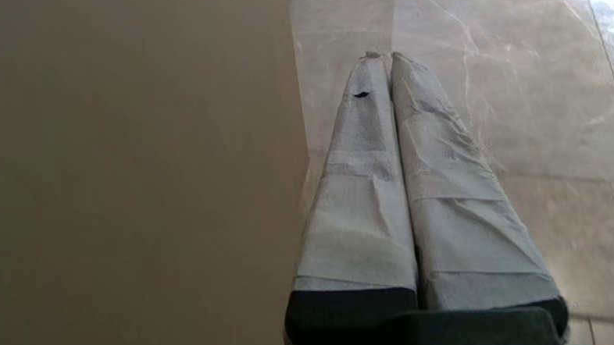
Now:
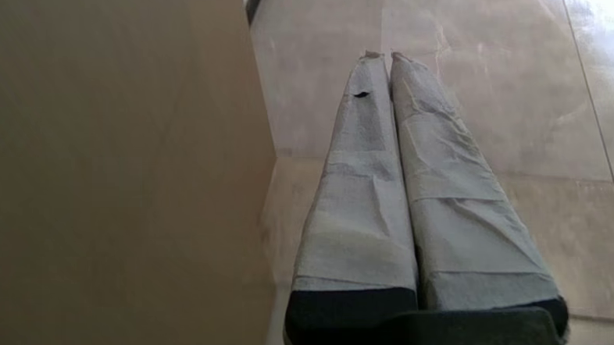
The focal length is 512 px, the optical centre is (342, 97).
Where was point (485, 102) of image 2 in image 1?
[516, 104]
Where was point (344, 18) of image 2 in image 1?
[369, 19]
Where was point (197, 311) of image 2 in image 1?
[262, 316]
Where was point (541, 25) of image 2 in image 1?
[568, 26]
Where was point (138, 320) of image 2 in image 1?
[222, 326]
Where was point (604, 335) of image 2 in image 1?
out of view
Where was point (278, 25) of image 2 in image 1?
[303, 26]
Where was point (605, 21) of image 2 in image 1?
out of view
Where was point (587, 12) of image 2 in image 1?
out of view
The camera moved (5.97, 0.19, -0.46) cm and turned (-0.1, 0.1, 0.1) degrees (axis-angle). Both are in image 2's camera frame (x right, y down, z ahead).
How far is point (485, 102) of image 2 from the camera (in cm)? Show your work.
In image 1: (516, 104)
Lens distortion: small
With the camera's turn undone = (516, 104) rotated by (0.1, -0.1, -0.1) degrees = (515, 103)
Disparity in x = 515 − 485 = 30 px
Pixels from centre = 515 − 342 = 173 px
Depth = (focal length × move right − pixels from centre × move ahead) / disparity = (512 × 5.97 − 173 × (-0.46)) / 30 = (3056.64 − (-79.58)) / 30 = 3136.22 / 30 = 104.5 cm
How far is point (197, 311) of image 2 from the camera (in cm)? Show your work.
In image 1: (262, 316)
Lens distortion: small
With the camera's turn undone = (262, 316) rotated by (0.1, -0.1, -0.1) degrees = (262, 315)
Disparity in x = 262 − 197 = 65 px
Pixels from centre = 262 − 342 = -80 px
Depth = (focal length × move right − pixels from centre × move ahead) / disparity = (512 × 5.97 − (-80) × (-0.46)) / 65 = (3056.64 − 36.8) / 65 = 3019.84 / 65 = 46.5 cm
